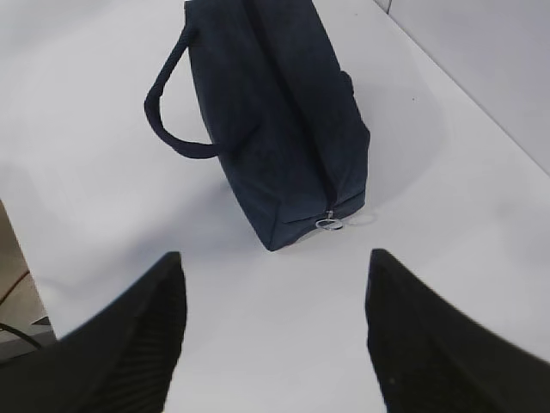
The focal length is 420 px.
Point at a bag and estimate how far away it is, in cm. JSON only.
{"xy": [289, 133], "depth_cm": 35.3}
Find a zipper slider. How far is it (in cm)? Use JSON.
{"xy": [323, 224], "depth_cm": 46.3}
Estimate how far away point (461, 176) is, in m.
0.53
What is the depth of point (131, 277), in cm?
46.9
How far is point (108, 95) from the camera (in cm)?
56.0
